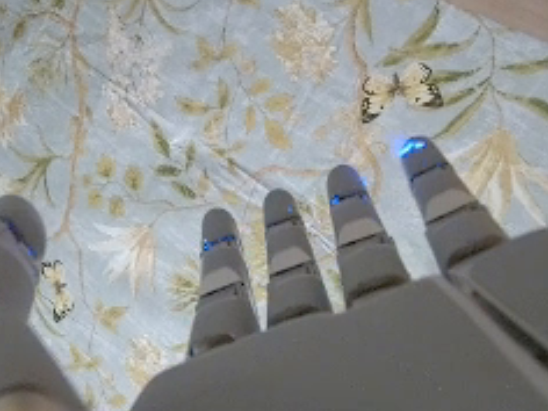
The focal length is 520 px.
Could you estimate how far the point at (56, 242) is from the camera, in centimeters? Roughly 72.2 cm from the viewpoint.
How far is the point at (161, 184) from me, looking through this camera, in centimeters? I'd say 65.7 cm.
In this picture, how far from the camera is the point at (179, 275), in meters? About 0.651 m.
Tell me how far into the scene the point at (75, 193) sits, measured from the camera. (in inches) 27.9 in or so.
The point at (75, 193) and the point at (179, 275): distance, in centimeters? I get 19.5 cm.
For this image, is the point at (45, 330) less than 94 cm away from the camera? yes
